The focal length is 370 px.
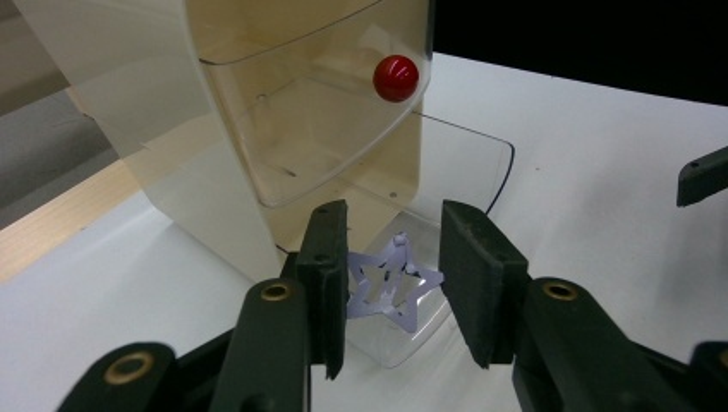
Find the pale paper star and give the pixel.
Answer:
(390, 287)

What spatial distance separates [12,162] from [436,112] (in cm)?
202.5

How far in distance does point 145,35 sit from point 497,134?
0.301 meters

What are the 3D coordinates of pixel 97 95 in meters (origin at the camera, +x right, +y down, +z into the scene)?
(-0.135, -0.056, 0.187)

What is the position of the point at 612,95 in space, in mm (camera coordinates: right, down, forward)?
(254, -114, 378)

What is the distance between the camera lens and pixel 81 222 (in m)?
0.329

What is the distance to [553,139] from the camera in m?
0.336

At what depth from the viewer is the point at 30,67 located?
1.225 m

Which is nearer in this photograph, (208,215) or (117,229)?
(208,215)

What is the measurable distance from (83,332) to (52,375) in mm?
26

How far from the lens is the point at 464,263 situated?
86 millimetres

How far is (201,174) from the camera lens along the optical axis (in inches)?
6.22

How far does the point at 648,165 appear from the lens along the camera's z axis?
30.3 centimetres

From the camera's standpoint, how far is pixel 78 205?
13.62 inches

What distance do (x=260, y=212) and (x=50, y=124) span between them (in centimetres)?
227.6

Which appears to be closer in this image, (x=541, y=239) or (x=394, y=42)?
(x=394, y=42)

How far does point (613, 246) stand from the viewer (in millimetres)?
252

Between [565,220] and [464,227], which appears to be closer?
[464,227]
